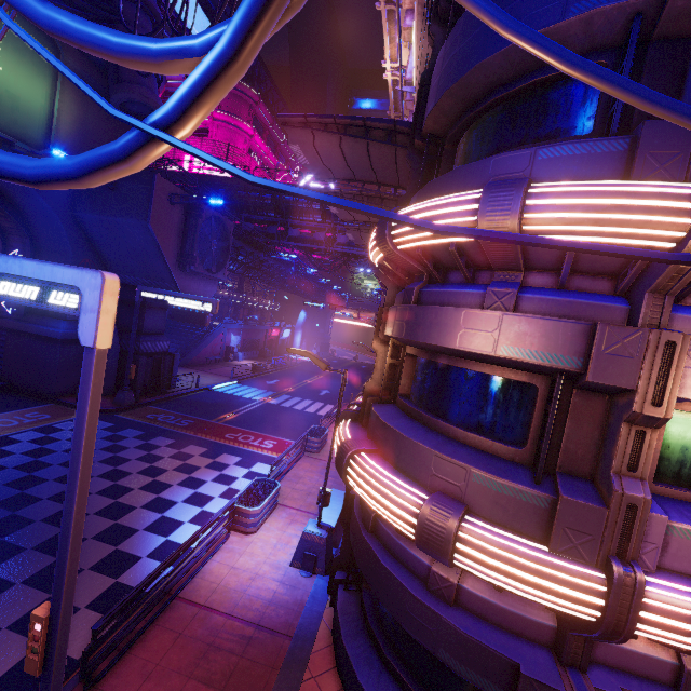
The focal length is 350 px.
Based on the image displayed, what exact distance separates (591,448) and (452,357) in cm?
235

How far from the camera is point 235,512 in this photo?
11.0 m

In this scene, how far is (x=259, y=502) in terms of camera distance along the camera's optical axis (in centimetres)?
1163

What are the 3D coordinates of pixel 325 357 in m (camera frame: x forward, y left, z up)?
(68.25, 3.95, -2.45)

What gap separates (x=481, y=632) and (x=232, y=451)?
47.8 feet

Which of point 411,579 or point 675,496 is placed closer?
point 675,496

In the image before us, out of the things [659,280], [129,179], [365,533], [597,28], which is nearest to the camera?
[659,280]

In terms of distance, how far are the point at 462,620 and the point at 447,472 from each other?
2226 mm

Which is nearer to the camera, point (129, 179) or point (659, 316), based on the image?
point (659, 316)

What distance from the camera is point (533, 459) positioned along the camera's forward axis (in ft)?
16.9

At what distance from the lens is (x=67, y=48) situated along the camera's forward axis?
1742 centimetres

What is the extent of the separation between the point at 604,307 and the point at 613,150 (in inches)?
78.4

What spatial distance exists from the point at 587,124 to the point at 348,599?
10.4 m

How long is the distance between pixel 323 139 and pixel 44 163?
10039 millimetres

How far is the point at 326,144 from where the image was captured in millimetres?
10992

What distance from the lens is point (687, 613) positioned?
13.1 ft

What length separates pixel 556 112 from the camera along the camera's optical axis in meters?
5.39

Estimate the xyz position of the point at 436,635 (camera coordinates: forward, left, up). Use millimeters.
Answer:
(5324, -1406, -4467)

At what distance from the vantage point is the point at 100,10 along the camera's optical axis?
17.3 m

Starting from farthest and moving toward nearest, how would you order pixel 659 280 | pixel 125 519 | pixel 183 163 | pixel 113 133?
1. pixel 183 163
2. pixel 113 133
3. pixel 125 519
4. pixel 659 280

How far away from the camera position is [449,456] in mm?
5434

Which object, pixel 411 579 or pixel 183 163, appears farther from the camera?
pixel 183 163

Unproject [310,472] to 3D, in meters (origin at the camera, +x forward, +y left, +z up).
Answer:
(16.23, 1.65, -5.96)
